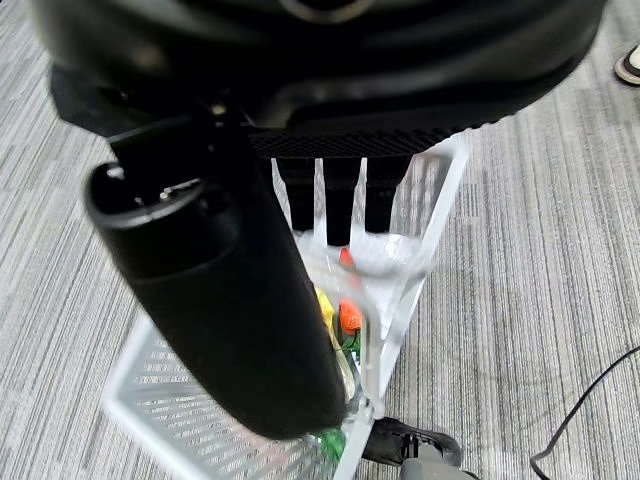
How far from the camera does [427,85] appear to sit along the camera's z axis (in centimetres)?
4.9

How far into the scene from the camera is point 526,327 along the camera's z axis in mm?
561

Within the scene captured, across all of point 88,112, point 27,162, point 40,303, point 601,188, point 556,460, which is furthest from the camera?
point 27,162

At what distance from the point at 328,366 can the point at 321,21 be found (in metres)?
0.073

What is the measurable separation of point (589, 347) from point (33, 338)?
3.988 feet

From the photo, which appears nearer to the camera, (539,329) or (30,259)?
(539,329)

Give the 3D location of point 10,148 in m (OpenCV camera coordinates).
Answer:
(-1.193, -0.392, 1.148)

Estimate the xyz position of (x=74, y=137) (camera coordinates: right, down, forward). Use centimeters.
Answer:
(-85.9, -39.5, 105.6)

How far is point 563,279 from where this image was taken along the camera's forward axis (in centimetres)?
57.7

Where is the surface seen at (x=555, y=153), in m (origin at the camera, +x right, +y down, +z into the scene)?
(0.529, -0.216, 0.674)

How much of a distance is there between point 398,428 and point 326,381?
457 mm

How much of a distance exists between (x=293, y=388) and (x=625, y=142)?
924 mm

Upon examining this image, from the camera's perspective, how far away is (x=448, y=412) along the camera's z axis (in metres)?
0.537

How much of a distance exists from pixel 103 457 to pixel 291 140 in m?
0.821

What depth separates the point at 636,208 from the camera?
1.952 ft

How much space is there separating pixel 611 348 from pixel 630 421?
0.380 feet

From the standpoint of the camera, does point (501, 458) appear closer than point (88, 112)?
No

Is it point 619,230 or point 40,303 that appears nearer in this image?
point 619,230

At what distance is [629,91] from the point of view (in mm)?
690

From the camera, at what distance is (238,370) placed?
6.6cm

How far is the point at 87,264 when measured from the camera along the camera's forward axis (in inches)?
31.86

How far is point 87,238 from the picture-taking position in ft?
2.779

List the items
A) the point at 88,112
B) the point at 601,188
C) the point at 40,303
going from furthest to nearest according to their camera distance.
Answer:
the point at 40,303
the point at 601,188
the point at 88,112
